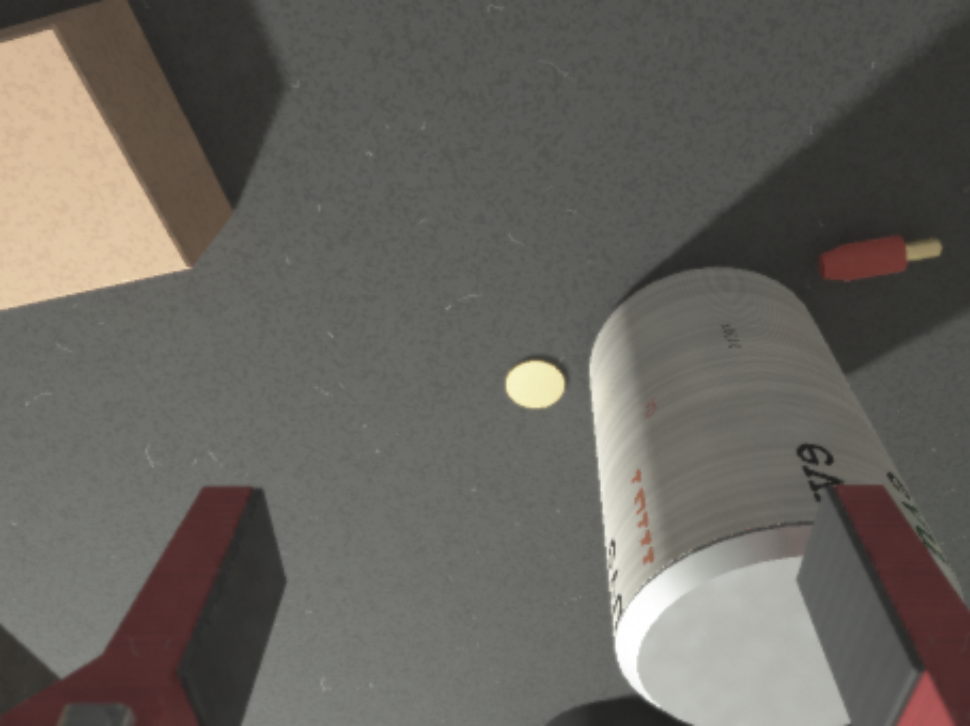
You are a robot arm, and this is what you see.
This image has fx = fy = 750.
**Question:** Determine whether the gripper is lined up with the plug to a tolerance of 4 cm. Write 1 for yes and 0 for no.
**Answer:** 0

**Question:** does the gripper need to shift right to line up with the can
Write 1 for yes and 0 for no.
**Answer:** 1

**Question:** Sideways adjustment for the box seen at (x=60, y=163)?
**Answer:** left: 11.2 cm

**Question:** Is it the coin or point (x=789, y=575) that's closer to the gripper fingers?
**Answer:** point (x=789, y=575)

